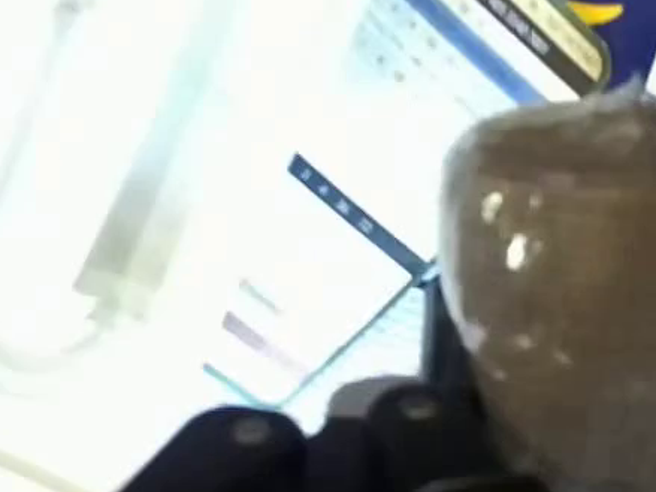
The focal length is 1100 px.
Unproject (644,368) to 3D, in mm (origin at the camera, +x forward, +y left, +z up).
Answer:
(128, -38, -15)

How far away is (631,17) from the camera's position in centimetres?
29.2

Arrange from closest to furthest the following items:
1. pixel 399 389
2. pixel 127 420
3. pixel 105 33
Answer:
1. pixel 399 389
2. pixel 105 33
3. pixel 127 420

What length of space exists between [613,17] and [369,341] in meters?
0.116

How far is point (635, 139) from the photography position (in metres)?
0.136

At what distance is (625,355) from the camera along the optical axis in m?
0.128

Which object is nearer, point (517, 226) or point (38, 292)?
point (517, 226)

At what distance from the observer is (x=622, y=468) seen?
0.429 ft

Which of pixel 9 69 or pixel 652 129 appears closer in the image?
pixel 652 129

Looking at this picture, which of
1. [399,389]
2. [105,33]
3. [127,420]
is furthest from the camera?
[127,420]

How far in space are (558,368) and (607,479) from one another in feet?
0.049

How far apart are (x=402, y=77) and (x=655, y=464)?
185 millimetres

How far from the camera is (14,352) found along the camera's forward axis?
330 mm

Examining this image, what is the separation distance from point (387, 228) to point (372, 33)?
5.5 cm

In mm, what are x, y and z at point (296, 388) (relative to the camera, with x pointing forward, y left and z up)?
(333, 9, -43)

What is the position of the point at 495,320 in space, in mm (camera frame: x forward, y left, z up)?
(134, -21, -9)

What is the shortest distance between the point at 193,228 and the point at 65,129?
45 millimetres

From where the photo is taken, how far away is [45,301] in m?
0.325

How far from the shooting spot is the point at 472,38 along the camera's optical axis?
0.294 m

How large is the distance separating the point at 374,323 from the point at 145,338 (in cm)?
6.8

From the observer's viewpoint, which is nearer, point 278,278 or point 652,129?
point 652,129

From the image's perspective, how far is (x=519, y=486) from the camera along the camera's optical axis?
0.102 metres

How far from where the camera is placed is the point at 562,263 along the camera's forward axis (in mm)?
129
